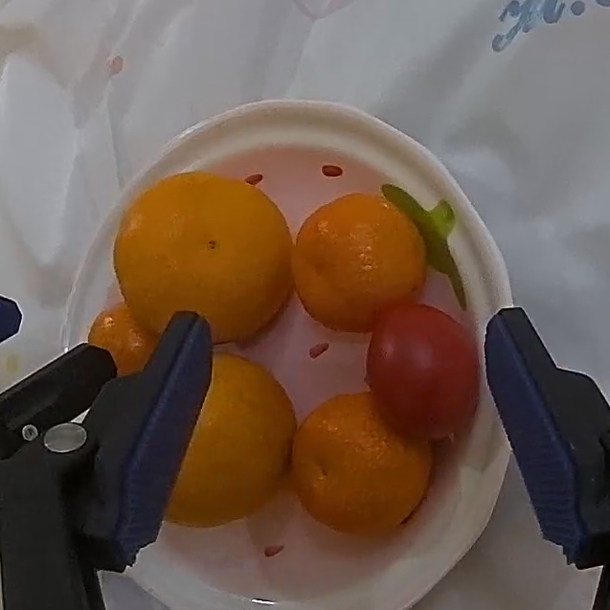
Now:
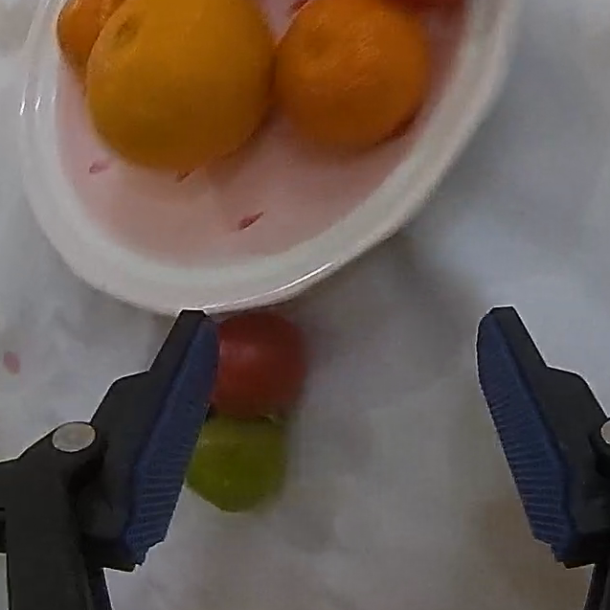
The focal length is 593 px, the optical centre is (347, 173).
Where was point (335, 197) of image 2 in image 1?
[347, 556]
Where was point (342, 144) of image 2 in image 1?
[351, 528]
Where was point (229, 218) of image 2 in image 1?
[256, 542]
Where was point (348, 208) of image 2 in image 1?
[355, 575]
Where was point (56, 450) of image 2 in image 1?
on the gripper
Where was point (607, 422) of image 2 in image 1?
on the gripper
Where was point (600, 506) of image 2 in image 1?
on the gripper
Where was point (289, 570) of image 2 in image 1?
out of view
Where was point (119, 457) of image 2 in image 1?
on the gripper
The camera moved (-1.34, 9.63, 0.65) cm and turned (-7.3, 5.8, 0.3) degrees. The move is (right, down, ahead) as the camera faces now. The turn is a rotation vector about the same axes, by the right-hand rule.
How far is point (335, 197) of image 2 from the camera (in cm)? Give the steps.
Same point in image 1: (347, 556)
Lens distortion: too large to triangulate
Depth by eye: about 17.1 cm
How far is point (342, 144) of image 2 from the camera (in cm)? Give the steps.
Same point in image 1: (351, 528)
Lens distortion: too large to triangulate
Depth by eye: about 16.4 cm
